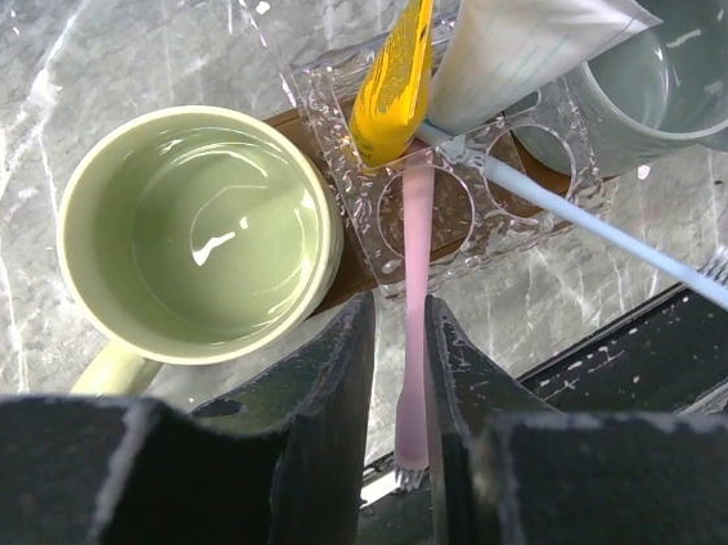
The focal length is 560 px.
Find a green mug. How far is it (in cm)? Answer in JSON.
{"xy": [198, 226], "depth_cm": 27.1}
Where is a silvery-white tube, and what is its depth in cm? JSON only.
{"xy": [543, 14], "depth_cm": 15.7}
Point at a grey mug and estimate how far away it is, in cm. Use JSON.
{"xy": [664, 91], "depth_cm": 30.4}
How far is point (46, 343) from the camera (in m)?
0.287
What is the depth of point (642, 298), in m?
0.344
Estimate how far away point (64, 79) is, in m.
0.289
